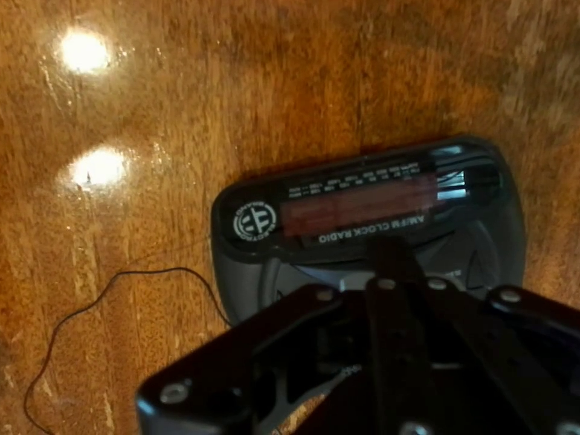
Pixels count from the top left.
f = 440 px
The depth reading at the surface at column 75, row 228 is 8.7 in.
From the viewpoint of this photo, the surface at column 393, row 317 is 4.1 in away.
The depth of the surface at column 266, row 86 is 7.7 in.
